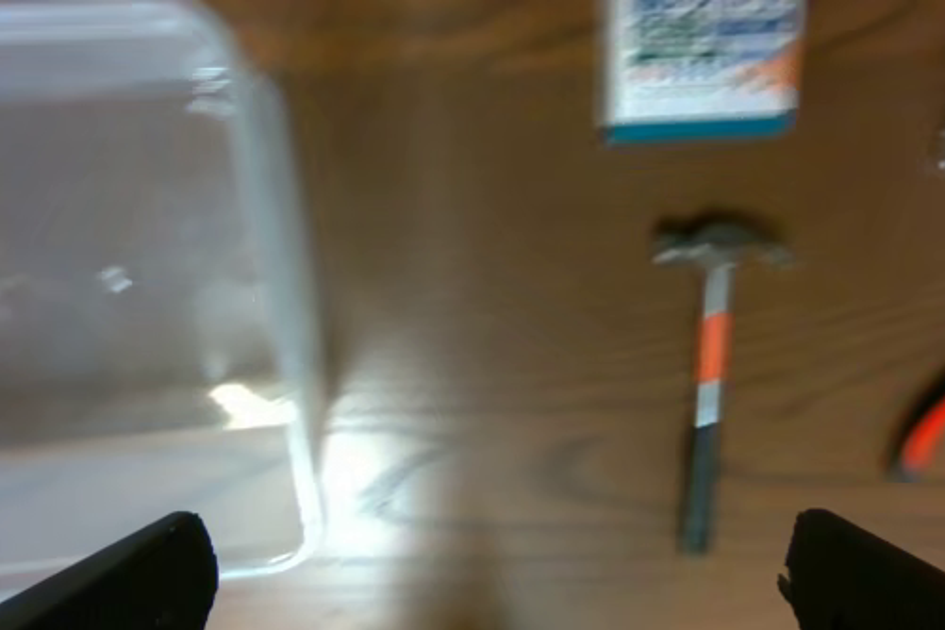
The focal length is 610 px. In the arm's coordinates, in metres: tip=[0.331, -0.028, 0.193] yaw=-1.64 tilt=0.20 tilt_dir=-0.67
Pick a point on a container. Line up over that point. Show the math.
Container: pixel (106, 397)
Going straight down, the gripper lands at: (442, 297)
Error right in the picture ≈ -0.162 m
Error up in the picture ≈ -0.047 m
Picture right, in the arm's axes = (cos(yaw), sin(yaw)) = (cos(-1.64), sin(-1.64)) = (-0.069, -0.998)
Picture up, in the arm's axes = (-sin(yaw), cos(yaw)) = (0.998, -0.069)
Move = error right · picture right + error up · picture up = -0.162 · (-0.069, -0.998) + (-0.047) · (0.998, -0.069) = (-0.036, 0.165) m
Target = tip + move = (0.331, -0.028) + (-0.036, 0.165) = (0.295, 0.137) m
Length of the move = √((-0.036)² + 0.165²) = 0.169 m
Lined up already (within 0.02 m)? 0.169 ≥ 0.02, so no
